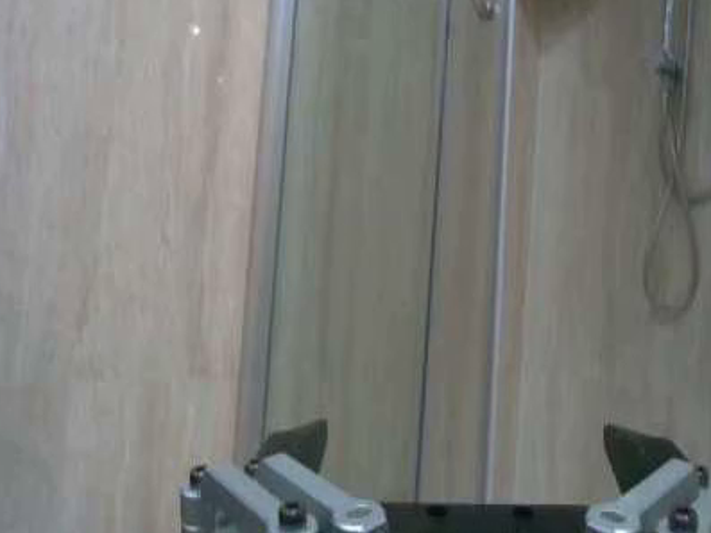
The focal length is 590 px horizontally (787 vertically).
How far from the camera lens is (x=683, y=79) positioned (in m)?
1.264

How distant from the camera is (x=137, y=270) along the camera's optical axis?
0.900 m

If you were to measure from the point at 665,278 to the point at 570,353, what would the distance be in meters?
0.280

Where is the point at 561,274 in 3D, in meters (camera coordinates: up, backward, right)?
(-0.016, -1.476, 0.542)

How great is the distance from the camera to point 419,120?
2.532 ft

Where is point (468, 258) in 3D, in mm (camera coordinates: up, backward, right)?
(8, -717, 142)

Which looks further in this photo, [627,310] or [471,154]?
[627,310]

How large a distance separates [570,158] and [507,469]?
0.640 metres

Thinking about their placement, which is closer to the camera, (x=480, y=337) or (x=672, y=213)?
(x=480, y=337)

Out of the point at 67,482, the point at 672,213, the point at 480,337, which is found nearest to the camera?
the point at 480,337

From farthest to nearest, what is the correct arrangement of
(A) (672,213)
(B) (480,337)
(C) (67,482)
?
(A) (672,213) > (C) (67,482) > (B) (480,337)

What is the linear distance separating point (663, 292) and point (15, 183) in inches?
48.93

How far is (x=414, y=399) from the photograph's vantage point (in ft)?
2.440

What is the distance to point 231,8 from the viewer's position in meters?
0.972

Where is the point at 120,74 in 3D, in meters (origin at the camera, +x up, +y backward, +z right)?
(0.206, -0.872, -0.328)

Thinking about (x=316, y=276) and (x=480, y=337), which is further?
(x=316, y=276)

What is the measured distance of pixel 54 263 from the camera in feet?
2.735

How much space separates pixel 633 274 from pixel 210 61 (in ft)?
3.299

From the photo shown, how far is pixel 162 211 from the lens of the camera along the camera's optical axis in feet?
3.011

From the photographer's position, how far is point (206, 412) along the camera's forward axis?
978mm

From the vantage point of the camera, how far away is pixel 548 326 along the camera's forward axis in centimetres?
149.4

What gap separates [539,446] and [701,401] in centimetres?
42.3

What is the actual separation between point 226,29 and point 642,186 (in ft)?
3.212
